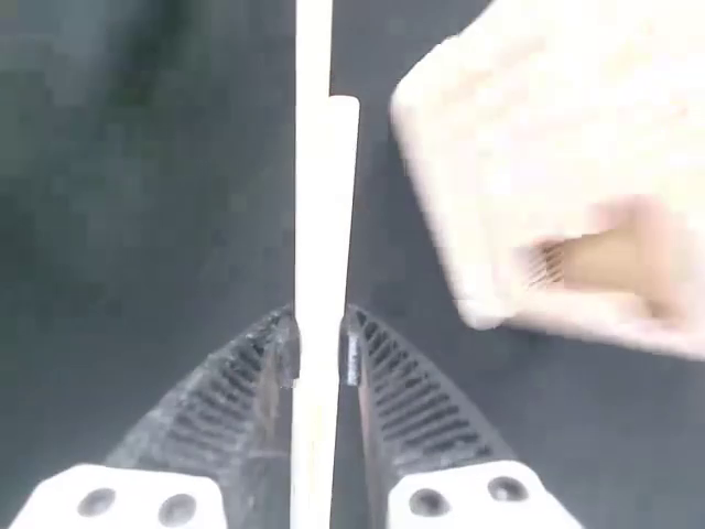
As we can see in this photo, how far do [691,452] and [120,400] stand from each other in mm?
342

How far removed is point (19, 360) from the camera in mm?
221

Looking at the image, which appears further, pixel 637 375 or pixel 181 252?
pixel 637 375

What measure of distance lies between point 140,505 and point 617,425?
311 mm

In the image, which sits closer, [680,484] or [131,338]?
[131,338]

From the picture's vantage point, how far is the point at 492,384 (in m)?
0.283

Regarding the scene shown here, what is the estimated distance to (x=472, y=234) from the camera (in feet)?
0.820

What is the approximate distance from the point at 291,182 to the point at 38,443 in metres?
0.166

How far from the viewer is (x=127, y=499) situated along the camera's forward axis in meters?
0.072

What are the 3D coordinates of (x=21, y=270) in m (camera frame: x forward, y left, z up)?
(0.222, 0.143, -0.006)

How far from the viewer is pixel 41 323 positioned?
0.224 m

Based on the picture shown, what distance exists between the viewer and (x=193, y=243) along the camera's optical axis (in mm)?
240

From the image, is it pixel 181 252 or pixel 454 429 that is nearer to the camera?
pixel 454 429

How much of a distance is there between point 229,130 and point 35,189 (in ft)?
0.293

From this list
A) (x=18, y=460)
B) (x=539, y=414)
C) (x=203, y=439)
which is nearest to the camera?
(x=203, y=439)

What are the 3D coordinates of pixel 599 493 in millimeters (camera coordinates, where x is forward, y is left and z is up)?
(301, -152, -141)

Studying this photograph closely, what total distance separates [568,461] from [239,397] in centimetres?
26.6

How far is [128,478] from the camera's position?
7.6 centimetres

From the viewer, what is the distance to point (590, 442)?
300 millimetres

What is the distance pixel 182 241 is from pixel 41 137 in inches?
2.95

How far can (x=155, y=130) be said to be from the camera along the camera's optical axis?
0.235 metres

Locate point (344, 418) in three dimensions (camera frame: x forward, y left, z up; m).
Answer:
(0.254, 0.001, -0.081)

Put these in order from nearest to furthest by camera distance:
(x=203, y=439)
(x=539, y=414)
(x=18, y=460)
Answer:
(x=203, y=439)
(x=18, y=460)
(x=539, y=414)
